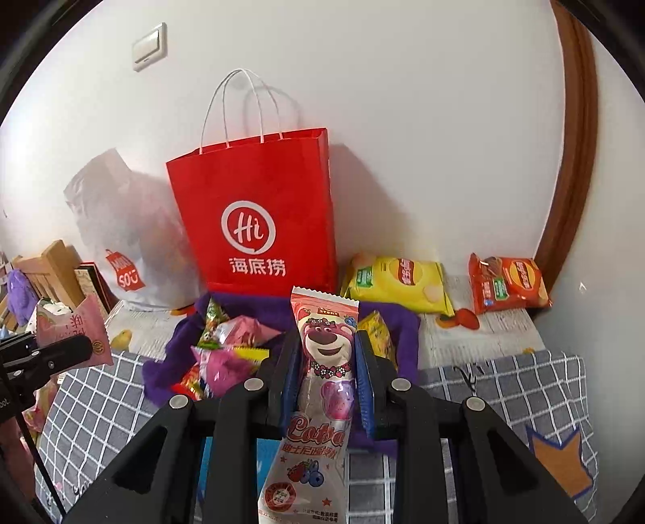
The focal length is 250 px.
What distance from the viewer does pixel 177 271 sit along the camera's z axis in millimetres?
386

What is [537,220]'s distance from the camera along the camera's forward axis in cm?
37.2

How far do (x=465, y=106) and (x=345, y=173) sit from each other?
23.5cm

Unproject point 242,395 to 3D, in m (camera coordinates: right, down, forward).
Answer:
(-0.027, 0.039, 0.070)

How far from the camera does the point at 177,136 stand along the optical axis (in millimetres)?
341

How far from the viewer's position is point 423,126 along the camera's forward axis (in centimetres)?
31.6

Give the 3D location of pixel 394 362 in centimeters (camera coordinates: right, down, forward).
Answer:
(8.5, 11.1, 29.6)

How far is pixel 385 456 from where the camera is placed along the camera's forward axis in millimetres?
214

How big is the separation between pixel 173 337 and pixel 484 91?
2.063ft

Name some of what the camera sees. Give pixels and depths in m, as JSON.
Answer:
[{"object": "bear lollipop wrapper", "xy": [323, 363], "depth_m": 0.102}]

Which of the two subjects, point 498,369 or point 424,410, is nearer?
point 424,410

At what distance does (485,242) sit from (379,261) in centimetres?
22.8

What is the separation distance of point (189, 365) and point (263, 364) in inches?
11.57

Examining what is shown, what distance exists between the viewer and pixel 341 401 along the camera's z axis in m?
0.093

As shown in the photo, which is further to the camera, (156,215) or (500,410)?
(156,215)

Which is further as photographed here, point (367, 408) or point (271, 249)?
point (271, 249)

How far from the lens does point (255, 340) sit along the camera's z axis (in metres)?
0.313

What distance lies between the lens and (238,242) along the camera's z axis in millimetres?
348
